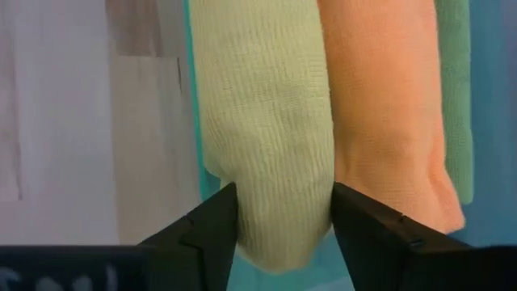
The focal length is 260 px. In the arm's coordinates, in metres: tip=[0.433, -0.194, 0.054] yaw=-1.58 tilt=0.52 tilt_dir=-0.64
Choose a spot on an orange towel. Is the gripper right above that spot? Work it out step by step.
Orange towel: pixel (381, 37)
Spot straight below the gripper: (284, 190)
Offset right in the image ≈ 0.056 m
Offset up in the image ≈ 0.077 m
Image right, in the arm's axes = (cos(yaw), sin(yaw)) = (cos(-1.58), sin(-1.58)) = (-0.009, -1.000)
Image up, in the arm's axes = (-sin(yaw), cos(yaw)) = (1.000, -0.009)
Move = offset right × image right + offset up × image up = 0.056 × (-0.009, -1.000) + 0.077 × (1.000, -0.009) = (0.076, -0.057) m
Goal = tip + move = (0.433, -0.194) + (0.076, -0.057) = (0.509, -0.251) m
Length of the move = √(0.076² + (-0.057)²) = 0.095 m
Lined up (within 0.02 m)? 0.095 ≥ 0.02, so no
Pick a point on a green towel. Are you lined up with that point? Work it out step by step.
Green towel: pixel (453, 12)
Spot straight below the gripper: (284, 190)
Offset right in the image ≈ 0.113 m
Offset up in the image ≈ 0.102 m
Image right, in the arm's axes = (cos(yaw), sin(yaw)) = (cos(-1.58), sin(-1.58)) = (-0.009, -1.000)
Image up, in the arm's axes = (-sin(yaw), cos(yaw)) = (1.000, -0.009)
Move = offset right × image right + offset up × image up = 0.113 × (-0.009, -1.000) + 0.102 × (1.000, -0.009) = (0.101, -0.114) m
Goal = tip + move = (0.433, -0.194) + (0.101, -0.114) = (0.534, -0.308) m
Length of the move = √(0.101² + (-0.114)²) = 0.152 m
Lined up (within 0.02 m)? 0.152 ≥ 0.02, so no
